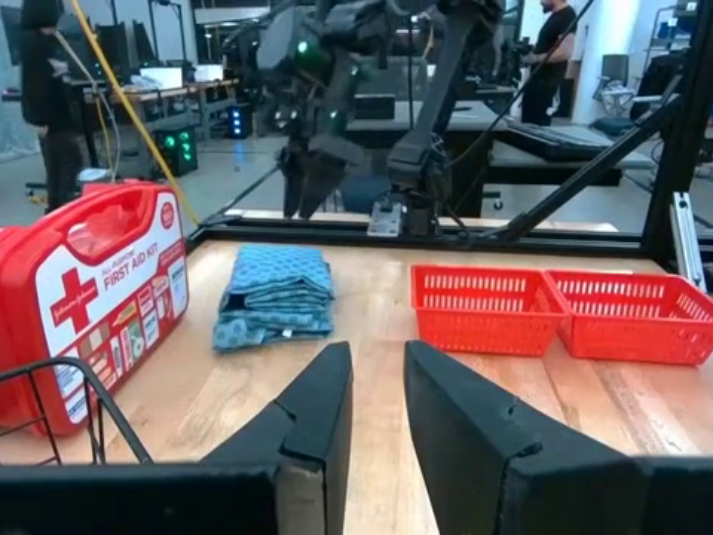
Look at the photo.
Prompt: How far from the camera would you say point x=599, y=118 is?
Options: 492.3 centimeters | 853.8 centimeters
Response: 492.3 centimeters

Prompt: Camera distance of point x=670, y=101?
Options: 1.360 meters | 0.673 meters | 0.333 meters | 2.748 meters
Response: 0.673 meters

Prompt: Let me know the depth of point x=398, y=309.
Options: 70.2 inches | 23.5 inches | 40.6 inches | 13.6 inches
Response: 23.5 inches

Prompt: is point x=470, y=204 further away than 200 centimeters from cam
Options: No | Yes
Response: No

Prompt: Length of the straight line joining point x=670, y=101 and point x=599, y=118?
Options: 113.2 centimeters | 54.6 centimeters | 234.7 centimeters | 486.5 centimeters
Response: 486.5 centimeters

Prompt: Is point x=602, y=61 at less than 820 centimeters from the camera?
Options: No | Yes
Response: Yes

